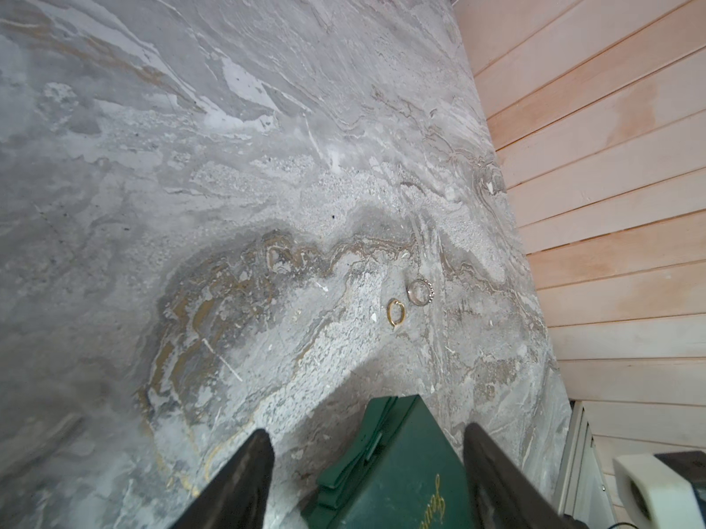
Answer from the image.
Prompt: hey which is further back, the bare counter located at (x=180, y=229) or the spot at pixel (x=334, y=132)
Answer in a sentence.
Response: Looking at the bare counter located at (x=180, y=229) and the spot at pixel (x=334, y=132), the one further back is the spot at pixel (x=334, y=132).

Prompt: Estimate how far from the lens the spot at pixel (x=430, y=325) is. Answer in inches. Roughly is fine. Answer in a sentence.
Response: The camera sees the spot at pixel (x=430, y=325) at a depth of 10 inches.

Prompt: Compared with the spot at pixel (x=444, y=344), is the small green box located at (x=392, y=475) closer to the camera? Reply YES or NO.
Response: YES

